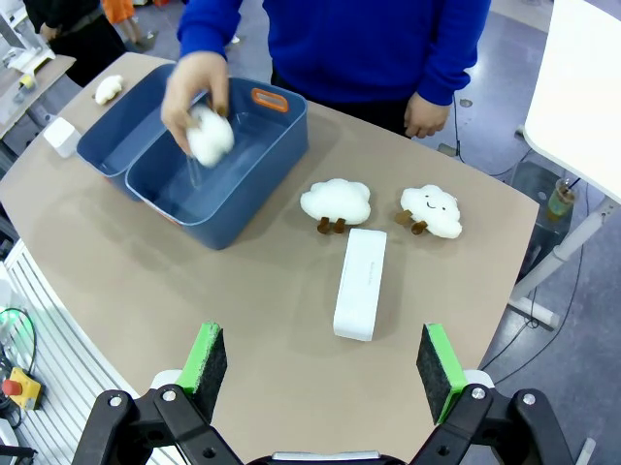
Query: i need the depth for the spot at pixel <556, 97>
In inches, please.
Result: The camera is 24.8 inches from the spot at pixel <556, 97>.
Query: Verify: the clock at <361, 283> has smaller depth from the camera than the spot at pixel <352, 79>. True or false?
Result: True
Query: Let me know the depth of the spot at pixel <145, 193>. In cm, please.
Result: 55.2 centimeters from the camera.
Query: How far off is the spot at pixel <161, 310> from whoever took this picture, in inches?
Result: 19.6 inches, roughly.
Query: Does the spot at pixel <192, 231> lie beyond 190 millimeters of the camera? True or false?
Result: True
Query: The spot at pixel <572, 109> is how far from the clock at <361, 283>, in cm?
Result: Somewhere around 67.6 centimeters.
